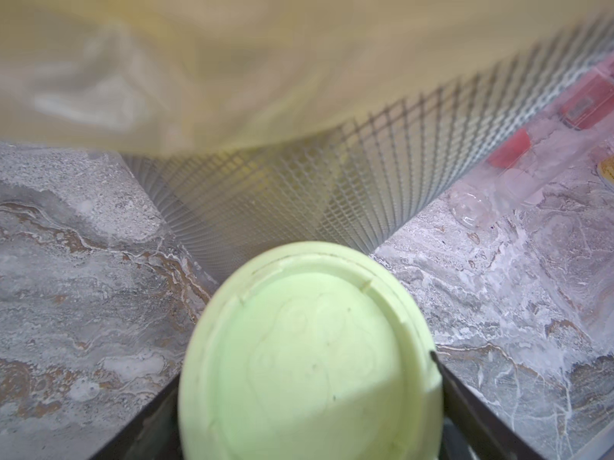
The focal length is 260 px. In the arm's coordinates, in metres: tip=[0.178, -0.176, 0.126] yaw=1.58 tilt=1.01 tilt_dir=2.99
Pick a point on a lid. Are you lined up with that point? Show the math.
Lid: pixel (307, 350)
Going straight down, the gripper lands at: (314, 372)
Error right in the picture ≈ -0.008 m
Error up in the picture ≈ 0.004 m
Picture right, in the arm's axes = (cos(yaw), sin(yaw)) = (cos(1.58), sin(1.58)) = (-0.009, 1.000)
Picture up, in the arm's axes = (-sin(yaw), cos(yaw)) = (-1.000, -0.009)
Move = error right × picture right + error up × picture up = -0.008 × (-0.009, 1.000) + 0.004 × (-1.000, -0.009) = (-0.004, -0.008) m
Target = tip + move = (0.178, -0.176) + (-0.004, -0.008) = (0.174, -0.184) m
Length of the move = √((-0.004)² + (-0.008)²) = 0.009 m
Lined up (within 0.02 m)? 0.009 < 0.02, so yes
